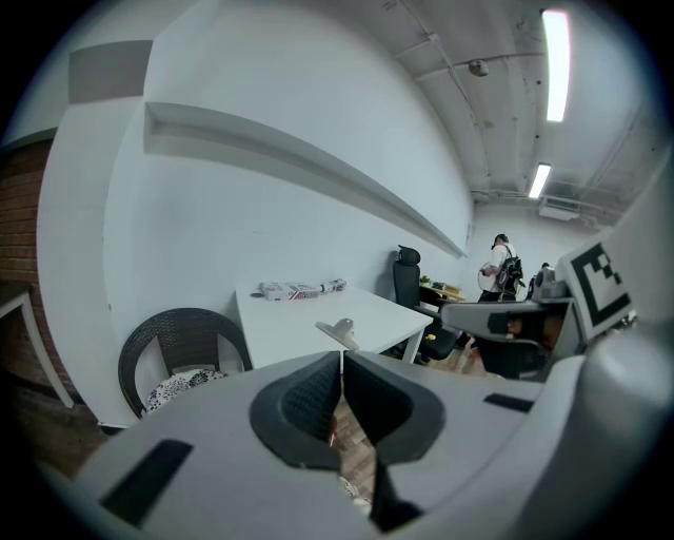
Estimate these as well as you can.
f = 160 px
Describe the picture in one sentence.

A fisheye view past a gripper's dark fingers shows a white-walled room with a white table, a dark woven chair, a black office chair and a person standing in the background.

How far off is the clip at x=339, y=333 from whoever took this picture in millimeters? Leave out the unit.

491

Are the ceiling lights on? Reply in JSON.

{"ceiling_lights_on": true}

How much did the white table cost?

Can't tell from the photo.

In this picture, how far from the camera is the spot at pixel x=471, y=256 in millimeters? Leave out the unit.

3897

